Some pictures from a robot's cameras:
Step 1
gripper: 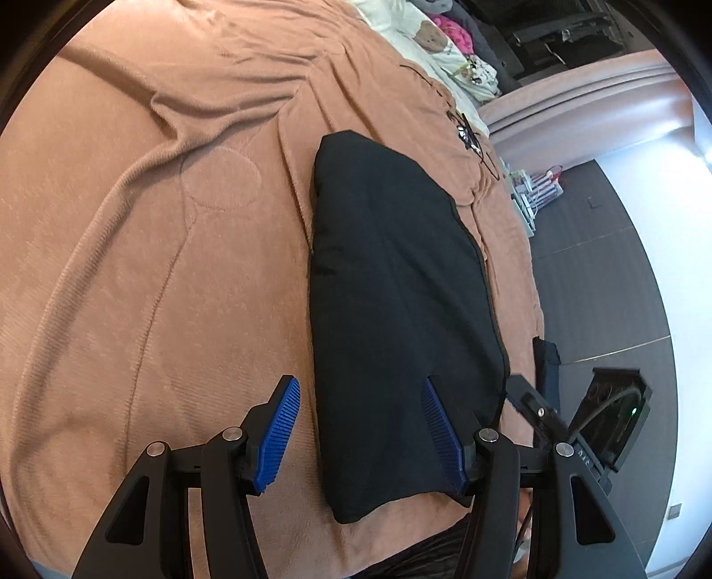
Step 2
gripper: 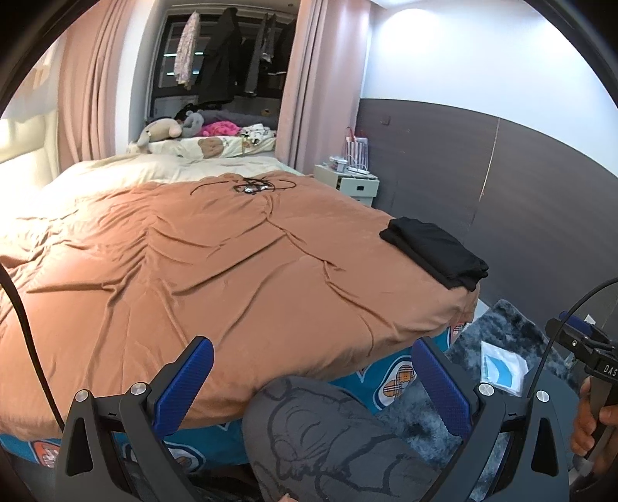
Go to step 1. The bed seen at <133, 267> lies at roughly 94 millimetres from the camera.
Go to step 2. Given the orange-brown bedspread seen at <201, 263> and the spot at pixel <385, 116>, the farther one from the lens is the spot at pixel <385, 116>.
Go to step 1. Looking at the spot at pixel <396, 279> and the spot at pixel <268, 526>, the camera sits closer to the spot at pixel <268, 526>.
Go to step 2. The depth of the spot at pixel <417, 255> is 578 millimetres.
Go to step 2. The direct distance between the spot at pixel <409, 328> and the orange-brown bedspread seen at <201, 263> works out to 415 millimetres.
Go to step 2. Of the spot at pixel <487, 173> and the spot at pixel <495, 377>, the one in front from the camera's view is the spot at pixel <495, 377>.
